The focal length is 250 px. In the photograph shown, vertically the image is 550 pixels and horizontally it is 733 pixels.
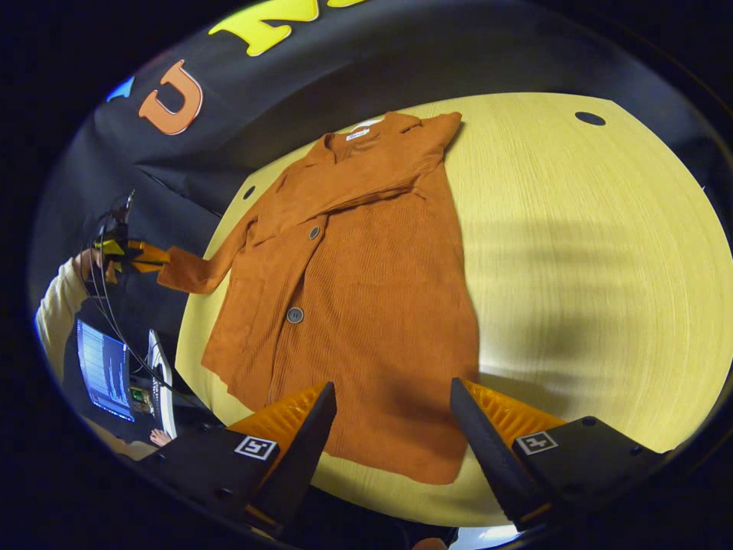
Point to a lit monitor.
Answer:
[103, 370]

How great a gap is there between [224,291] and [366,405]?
1.381 ft

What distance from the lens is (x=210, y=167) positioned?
0.672 metres

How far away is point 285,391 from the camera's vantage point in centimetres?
24.5

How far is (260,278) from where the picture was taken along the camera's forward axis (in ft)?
1.253

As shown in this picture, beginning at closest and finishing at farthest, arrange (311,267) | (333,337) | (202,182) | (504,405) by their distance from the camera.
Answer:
1. (504,405)
2. (333,337)
3. (311,267)
4. (202,182)

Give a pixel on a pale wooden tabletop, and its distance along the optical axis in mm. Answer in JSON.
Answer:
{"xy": [590, 252], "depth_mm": 146}

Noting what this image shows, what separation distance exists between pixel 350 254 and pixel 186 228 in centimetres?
94.5

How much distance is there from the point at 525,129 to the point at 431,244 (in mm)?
262

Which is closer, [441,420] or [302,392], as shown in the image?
[302,392]

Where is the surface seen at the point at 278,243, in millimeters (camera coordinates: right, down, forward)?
(-148, -60, 390)

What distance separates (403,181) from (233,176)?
79.8cm

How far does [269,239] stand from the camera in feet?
1.363

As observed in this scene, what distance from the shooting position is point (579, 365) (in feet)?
0.392

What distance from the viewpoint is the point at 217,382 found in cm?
36.2

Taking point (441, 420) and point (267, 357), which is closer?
point (441, 420)

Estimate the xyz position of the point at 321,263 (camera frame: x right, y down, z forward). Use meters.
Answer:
(-0.056, -0.017, 0.304)

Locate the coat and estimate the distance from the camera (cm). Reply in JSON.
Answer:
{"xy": [361, 290], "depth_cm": 25.4}

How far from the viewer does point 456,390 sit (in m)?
0.125

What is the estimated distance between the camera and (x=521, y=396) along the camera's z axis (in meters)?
0.136
